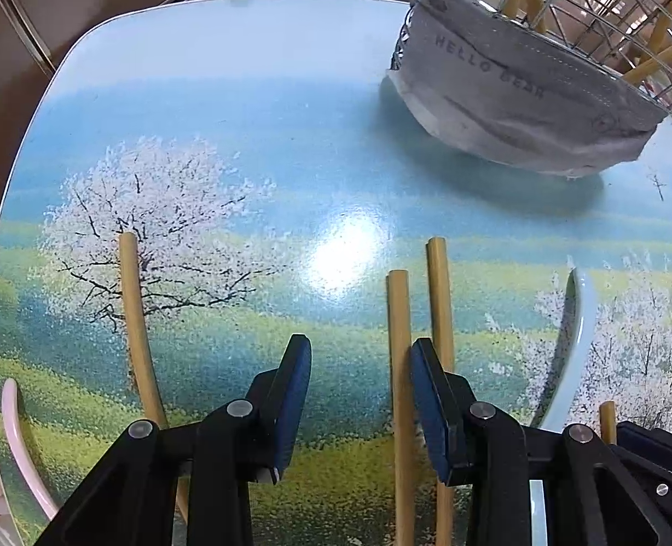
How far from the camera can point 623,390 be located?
134 mm

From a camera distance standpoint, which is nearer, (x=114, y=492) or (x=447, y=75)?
(x=114, y=492)

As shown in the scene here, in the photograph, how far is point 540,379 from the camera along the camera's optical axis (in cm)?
13.4

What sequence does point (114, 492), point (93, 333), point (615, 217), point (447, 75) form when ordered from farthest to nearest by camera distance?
point (615, 217) → point (93, 333) → point (447, 75) → point (114, 492)

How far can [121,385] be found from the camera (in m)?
0.125

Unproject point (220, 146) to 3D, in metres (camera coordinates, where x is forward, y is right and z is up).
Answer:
(0.151, -0.057, 0.061)

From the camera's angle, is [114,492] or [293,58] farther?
[293,58]

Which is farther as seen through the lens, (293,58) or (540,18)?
(293,58)

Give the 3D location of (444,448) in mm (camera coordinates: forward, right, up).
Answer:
(70, 25, -43)

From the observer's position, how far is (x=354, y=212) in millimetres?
144

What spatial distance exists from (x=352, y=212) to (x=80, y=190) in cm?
15.0

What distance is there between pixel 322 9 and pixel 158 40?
0.362ft

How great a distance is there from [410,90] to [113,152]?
158 millimetres

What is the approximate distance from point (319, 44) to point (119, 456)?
0.210 m

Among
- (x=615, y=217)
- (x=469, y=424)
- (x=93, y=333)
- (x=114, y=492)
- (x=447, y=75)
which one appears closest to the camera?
(x=114, y=492)

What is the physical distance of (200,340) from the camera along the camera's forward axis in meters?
0.132

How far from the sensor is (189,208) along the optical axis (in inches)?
5.67

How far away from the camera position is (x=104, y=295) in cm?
13.4

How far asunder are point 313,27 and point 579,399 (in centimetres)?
26.2

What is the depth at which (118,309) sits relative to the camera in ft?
0.436

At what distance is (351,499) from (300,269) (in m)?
0.101

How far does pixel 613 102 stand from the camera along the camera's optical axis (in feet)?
0.277

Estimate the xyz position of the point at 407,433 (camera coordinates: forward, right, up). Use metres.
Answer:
(0.127, 0.029, -0.067)
